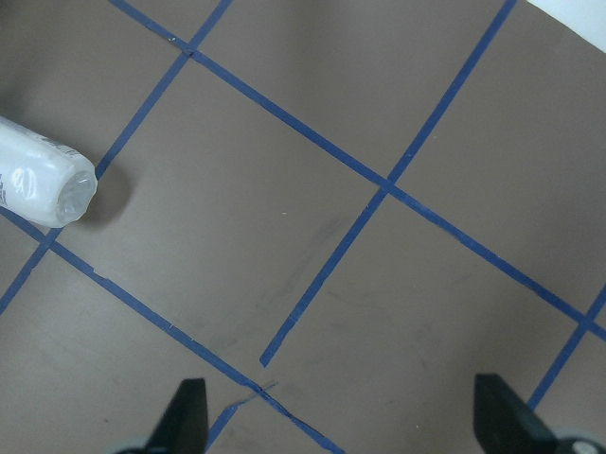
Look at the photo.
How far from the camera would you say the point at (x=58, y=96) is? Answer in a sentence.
In camera coordinates, the point at (x=58, y=96) has a depth of 0.440 m.
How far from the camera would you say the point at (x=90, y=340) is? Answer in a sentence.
In camera coordinates, the point at (x=90, y=340) has a depth of 0.433 m.
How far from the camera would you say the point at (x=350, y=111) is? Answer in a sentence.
In camera coordinates, the point at (x=350, y=111) has a depth of 0.439 m.
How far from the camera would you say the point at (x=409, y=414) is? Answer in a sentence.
In camera coordinates, the point at (x=409, y=414) has a depth of 0.427 m.
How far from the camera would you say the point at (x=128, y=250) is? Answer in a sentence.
In camera coordinates, the point at (x=128, y=250) has a depth of 0.436 m.
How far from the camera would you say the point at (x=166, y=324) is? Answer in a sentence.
In camera coordinates, the point at (x=166, y=324) has a depth of 0.433 m.
